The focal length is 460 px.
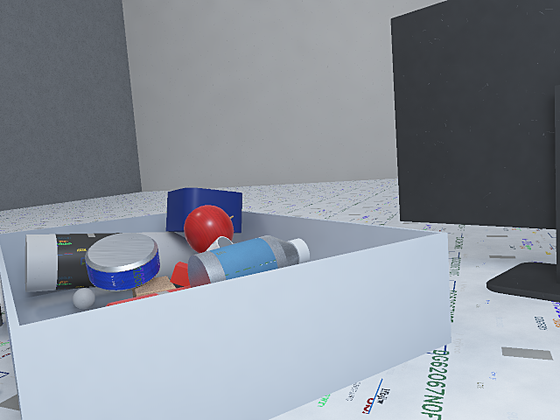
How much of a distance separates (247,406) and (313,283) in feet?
0.365

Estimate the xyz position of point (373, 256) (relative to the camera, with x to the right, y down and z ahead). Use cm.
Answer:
(8.6, 4.4, 42.7)

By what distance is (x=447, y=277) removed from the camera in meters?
0.487

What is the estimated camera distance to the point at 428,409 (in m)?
0.371

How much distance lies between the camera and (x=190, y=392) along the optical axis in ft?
1.097

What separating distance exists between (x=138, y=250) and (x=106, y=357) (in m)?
0.263

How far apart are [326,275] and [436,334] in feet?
0.543

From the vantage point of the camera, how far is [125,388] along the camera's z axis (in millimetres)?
309

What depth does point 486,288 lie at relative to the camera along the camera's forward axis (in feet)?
2.220

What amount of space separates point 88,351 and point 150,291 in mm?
232

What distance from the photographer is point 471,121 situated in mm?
728

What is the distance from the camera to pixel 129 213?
2314mm

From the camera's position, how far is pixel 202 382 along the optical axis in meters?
0.339

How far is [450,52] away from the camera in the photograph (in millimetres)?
738

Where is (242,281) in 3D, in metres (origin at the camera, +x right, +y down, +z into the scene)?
(-0.029, 0.055, 0.354)

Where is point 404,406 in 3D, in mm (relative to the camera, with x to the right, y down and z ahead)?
(102, 161, 378)
